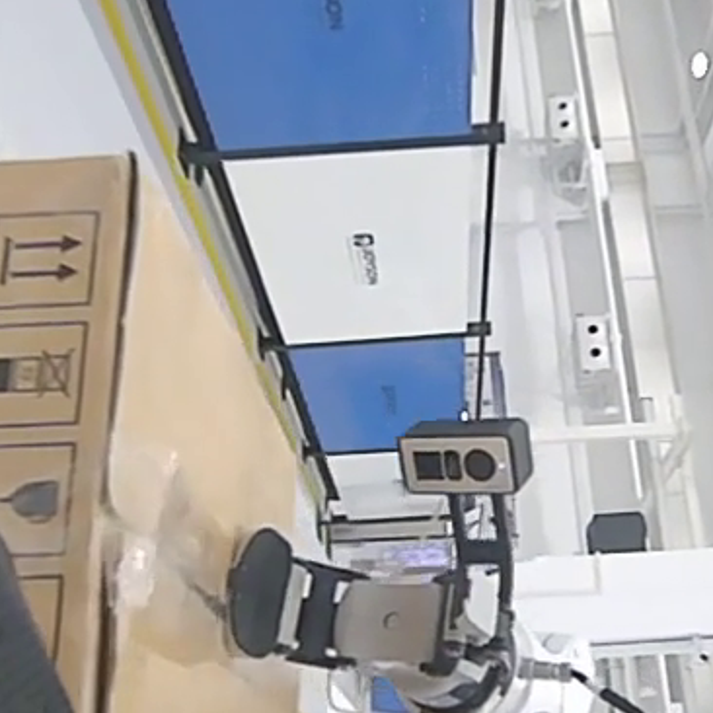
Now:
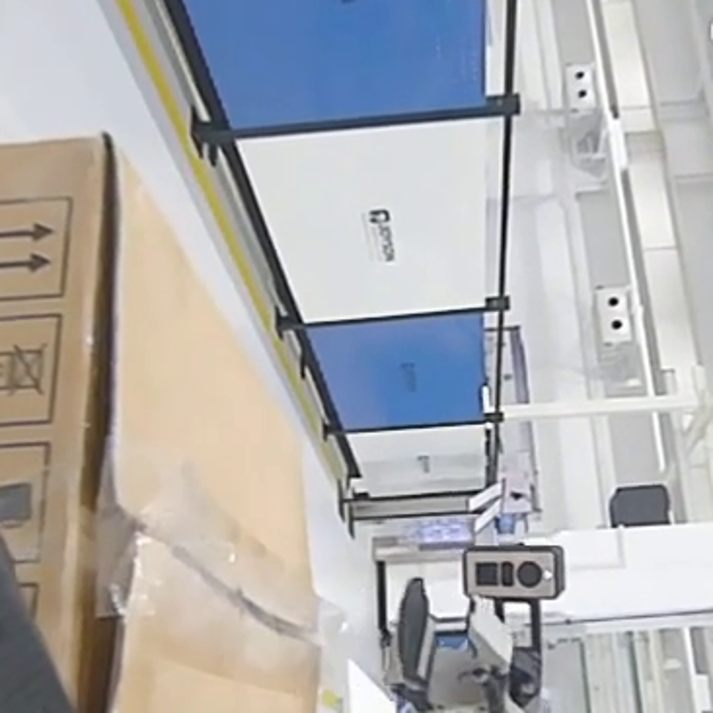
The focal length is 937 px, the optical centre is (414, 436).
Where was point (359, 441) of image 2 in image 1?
[338, 463]
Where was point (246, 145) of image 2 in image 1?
[233, 166]
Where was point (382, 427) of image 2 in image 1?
[361, 450]
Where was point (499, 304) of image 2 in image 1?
[480, 330]
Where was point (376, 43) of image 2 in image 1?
[364, 70]
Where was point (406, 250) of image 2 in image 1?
[389, 274]
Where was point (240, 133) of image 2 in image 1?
[227, 155]
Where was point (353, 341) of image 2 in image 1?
[334, 364]
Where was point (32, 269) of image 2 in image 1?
[60, 278]
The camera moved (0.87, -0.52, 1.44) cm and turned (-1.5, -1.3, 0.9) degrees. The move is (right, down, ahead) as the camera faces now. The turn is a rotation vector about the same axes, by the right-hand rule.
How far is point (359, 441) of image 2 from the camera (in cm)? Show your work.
In image 1: (338, 463)
Lens distortion: small
Without the rotation = (338, 463) rotated by (1.5, 1.3, -0.9) degrees = (360, 439)
Disparity in y = 439 − 441 = -2 px, too small to triangulate
Depth by eye ≈ 569.7 cm
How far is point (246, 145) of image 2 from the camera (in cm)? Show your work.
In image 1: (233, 166)
Lens distortion: small
Without the rotation = (233, 166) rotated by (1.5, 1.3, -0.9) degrees = (249, 143)
Disparity in x = 249 − 246 = 3 px, too small to triangulate
Depth by eye ≈ 339.3 cm
